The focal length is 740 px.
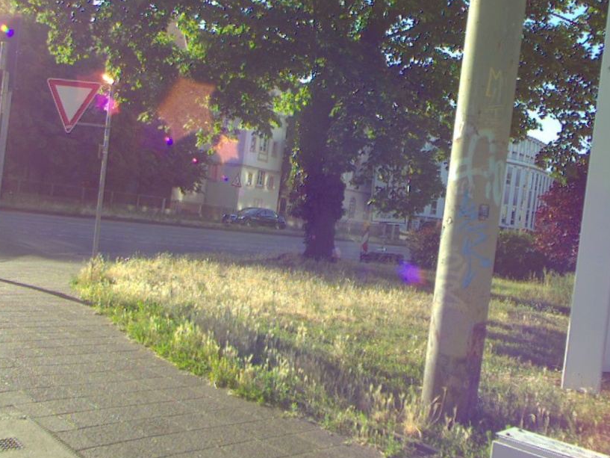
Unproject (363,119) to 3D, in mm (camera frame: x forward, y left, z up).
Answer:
(13572, -1073, 1939)

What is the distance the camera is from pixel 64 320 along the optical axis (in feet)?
24.7

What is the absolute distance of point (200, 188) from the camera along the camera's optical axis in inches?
2271

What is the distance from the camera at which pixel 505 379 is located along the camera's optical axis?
6.23m

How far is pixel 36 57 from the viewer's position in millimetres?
46254

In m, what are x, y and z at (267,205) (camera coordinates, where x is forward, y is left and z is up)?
(67.11, 3.44, 2.00)

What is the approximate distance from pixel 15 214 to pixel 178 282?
69.6 feet

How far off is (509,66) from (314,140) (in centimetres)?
1338

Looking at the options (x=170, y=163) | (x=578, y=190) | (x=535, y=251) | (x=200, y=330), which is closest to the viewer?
(x=200, y=330)

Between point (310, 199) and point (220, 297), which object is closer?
point (220, 297)

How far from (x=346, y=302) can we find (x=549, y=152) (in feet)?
22.0

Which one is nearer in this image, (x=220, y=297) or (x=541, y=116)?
(x=220, y=297)

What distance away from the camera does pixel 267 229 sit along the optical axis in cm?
4285

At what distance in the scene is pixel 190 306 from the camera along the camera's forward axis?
27.8 feet

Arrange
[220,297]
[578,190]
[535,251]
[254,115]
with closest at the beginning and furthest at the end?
[220,297], [254,115], [578,190], [535,251]

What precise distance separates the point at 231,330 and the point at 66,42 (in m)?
11.2

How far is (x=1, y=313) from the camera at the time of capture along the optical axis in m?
7.58

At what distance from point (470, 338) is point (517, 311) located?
26.9 ft

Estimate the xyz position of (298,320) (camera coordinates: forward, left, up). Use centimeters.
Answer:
(820, 8, -97)

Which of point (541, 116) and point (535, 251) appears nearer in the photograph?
point (541, 116)

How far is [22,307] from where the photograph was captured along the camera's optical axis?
26.4ft

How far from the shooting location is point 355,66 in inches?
471

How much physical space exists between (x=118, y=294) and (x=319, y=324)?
258 cm
